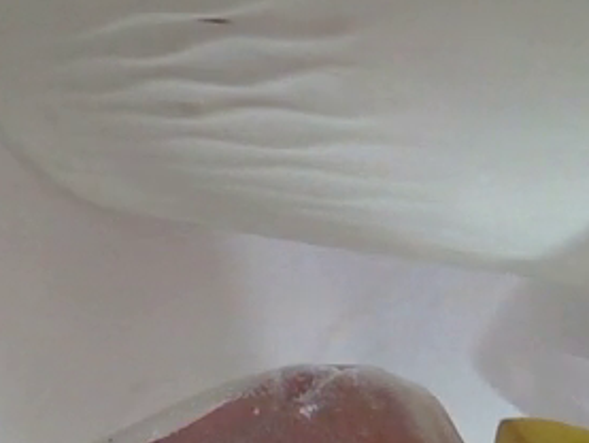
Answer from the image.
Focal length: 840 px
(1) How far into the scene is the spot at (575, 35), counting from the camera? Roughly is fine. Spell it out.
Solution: fifteen centimetres
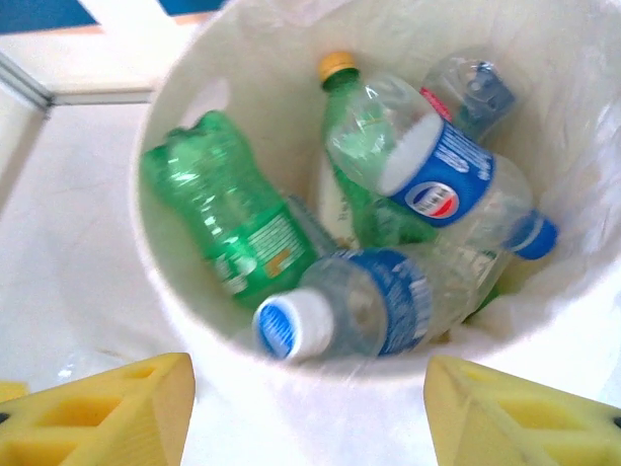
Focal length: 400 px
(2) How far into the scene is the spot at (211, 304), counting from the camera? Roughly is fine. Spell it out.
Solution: twenty centimetres
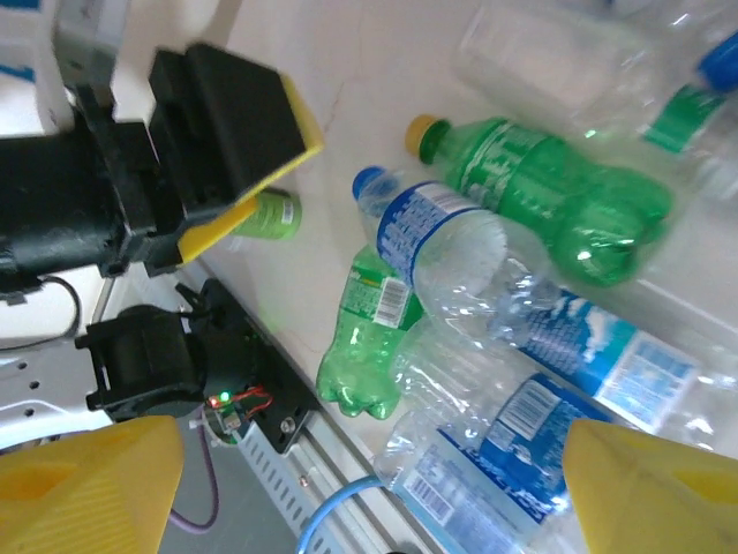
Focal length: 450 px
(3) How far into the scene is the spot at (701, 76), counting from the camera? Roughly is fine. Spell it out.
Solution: twenty-two centimetres
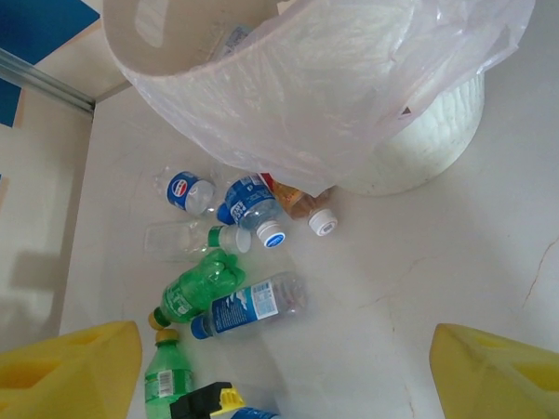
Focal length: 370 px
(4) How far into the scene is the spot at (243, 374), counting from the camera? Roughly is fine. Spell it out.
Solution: forty-seven centimetres
